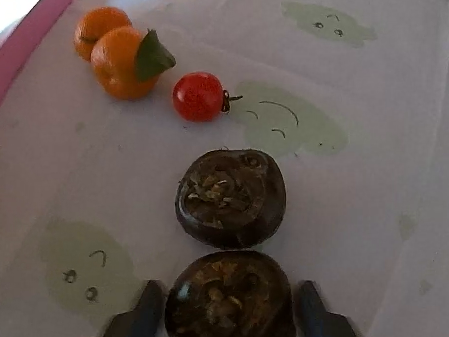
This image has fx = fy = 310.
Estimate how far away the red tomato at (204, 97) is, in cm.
14.9
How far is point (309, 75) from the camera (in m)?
0.162
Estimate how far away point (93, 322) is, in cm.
12.4
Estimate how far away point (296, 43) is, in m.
0.172
